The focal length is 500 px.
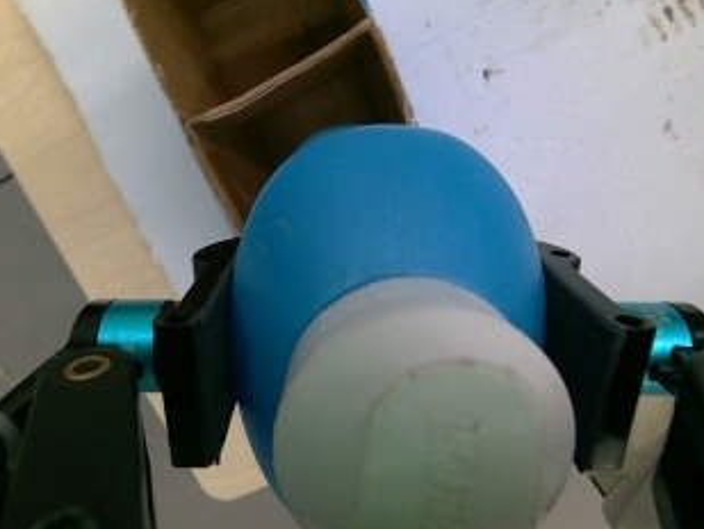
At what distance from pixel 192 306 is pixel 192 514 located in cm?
133.6

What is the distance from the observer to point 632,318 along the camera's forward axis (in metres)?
0.08

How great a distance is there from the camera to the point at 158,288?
1.400 ft

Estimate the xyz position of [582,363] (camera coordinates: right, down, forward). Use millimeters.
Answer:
(39, 17, 85)

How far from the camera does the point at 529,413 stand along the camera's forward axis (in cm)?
5.6

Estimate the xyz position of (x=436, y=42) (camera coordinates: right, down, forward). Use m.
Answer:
(0.063, -0.167, 0.372)

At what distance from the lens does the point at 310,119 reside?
1.251 feet

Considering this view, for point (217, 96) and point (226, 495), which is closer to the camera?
point (217, 96)

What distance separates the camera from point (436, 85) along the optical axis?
0.38m

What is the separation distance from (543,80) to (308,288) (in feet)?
1.19

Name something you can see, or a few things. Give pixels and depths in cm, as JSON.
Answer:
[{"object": "white cap", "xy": [424, 420], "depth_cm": 5.5}, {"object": "blue shoulder", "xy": [390, 231], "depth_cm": 8.1}, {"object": "cardboard divider", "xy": [281, 87], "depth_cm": 23.5}]

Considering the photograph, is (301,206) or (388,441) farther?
(301,206)

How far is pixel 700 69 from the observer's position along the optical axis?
1.227 feet

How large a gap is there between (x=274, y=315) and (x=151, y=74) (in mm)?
367

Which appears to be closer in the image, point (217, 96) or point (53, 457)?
point (53, 457)

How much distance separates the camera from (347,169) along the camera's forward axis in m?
0.09

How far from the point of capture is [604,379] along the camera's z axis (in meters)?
0.08

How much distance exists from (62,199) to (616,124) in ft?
1.49
